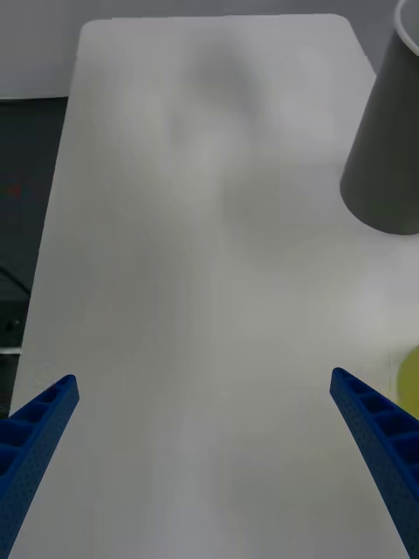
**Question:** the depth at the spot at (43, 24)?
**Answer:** 146 centimeters

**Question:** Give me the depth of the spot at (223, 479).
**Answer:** 35 centimeters

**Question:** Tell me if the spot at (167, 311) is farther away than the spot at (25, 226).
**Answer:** no

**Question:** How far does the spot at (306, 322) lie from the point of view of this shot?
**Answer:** 44 centimeters

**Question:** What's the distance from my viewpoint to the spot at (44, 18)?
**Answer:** 145 centimeters

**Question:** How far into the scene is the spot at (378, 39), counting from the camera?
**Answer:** 174 centimeters

